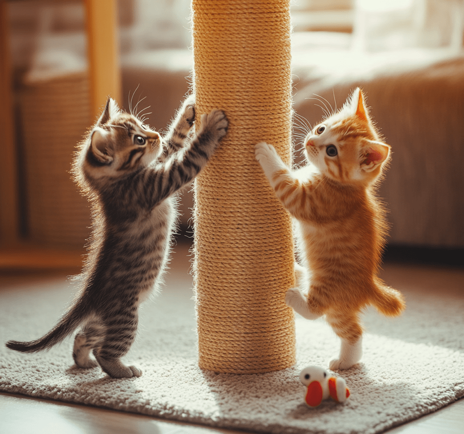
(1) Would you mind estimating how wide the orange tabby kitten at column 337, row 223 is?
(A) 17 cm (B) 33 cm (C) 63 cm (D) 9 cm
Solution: (D)
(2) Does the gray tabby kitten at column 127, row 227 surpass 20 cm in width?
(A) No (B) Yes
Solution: (A)
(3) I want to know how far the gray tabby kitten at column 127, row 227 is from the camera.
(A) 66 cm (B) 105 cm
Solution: (B)
